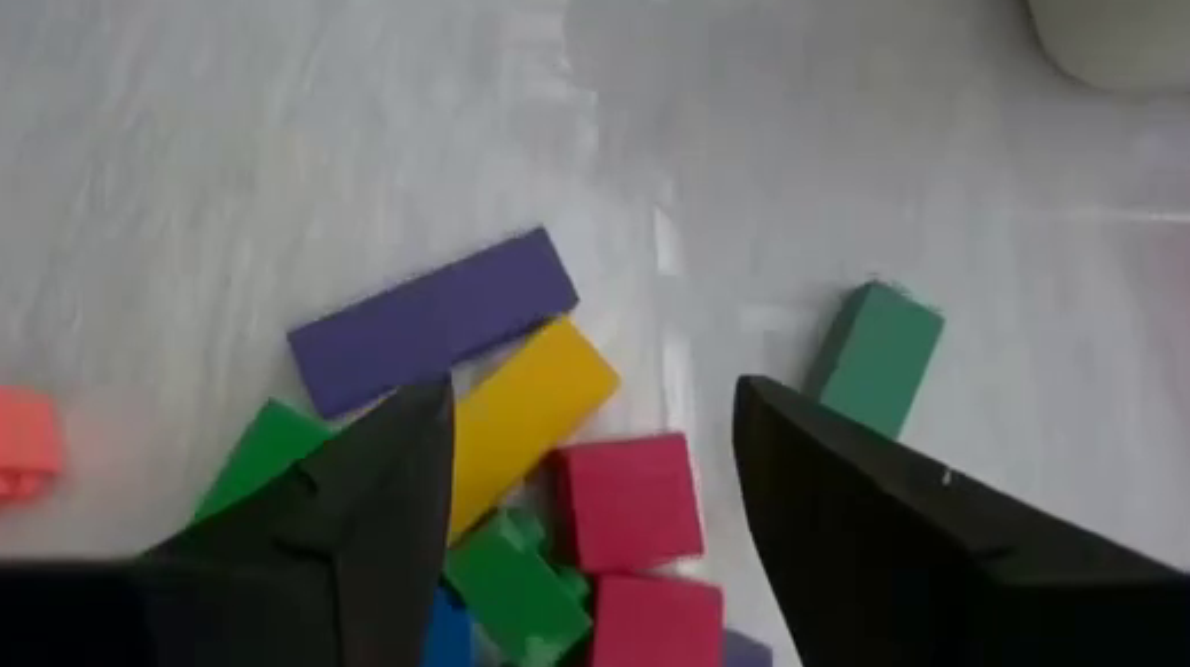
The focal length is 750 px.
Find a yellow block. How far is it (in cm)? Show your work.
Pixel: (530, 406)
Edge pixels: (470, 387), (538, 459)
Apparent size = √((538 - 470)² + (459 - 387)²) = 99 px
Physical size ≈ 2.5 cm
Distance from the camera = focal length · physical size / apparent size = 750 · 2.5 / 99 = 18.9 cm
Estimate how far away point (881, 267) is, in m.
0.233
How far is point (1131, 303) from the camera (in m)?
0.240
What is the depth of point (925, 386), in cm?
22.5
